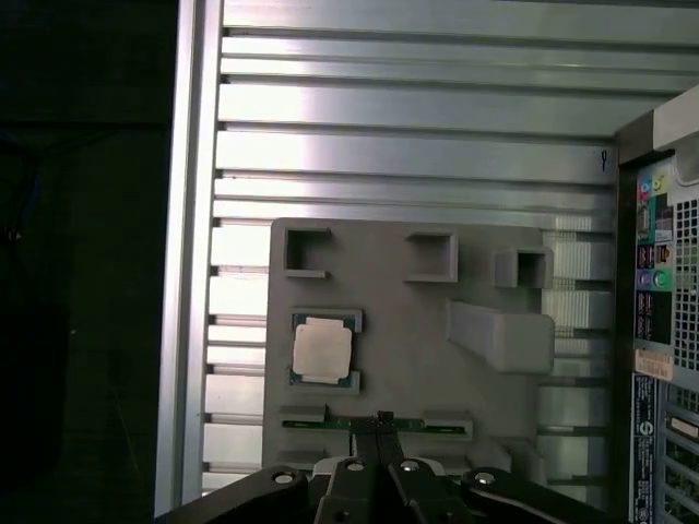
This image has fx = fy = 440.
Query: Find the depth of the grey fixture plate located at (404, 361). Measure in mm. Roughly is fine.
Result: 342 millimetres from the camera.
Query: Guess how far the thin green strip located at (329, 421) is from the lens. Measure in mm. Roughly is fine.
Result: Estimated at 332 millimetres.
Query: Estimate the camera's range to the spot at pixel (70, 90). Measure in mm. Roughly is fine.
Result: Somewhere near 1211 millimetres.
Query: What distance separates the grey fixture plate located at (404, 361) from the thin green strip located at (329, 421)? Measure in mm. Roughly is fine.
Result: Around 74 millimetres.
Query: Roughly how far is the spot at pixel (70, 90) from the spot at pixel (579, 427) in the actual scene? Measure in mm. Roughly is fine.
Result: They're about 1443 millimetres apart.
Query: how about the spot at pixel (571, 78), is it farther than 600 millimetres from the camera
Yes or no?
Result: No
Query: The spot at pixel (170, 499) to the spot at pixel (508, 214), how far? Measure in mm. Roughly is fine.
Result: My estimate is 356 millimetres.
Query: What's the distance to the spot at pixel (579, 427) from the camera position? Measure in mm. Roughly is fine.
Result: It's about 347 millimetres away.
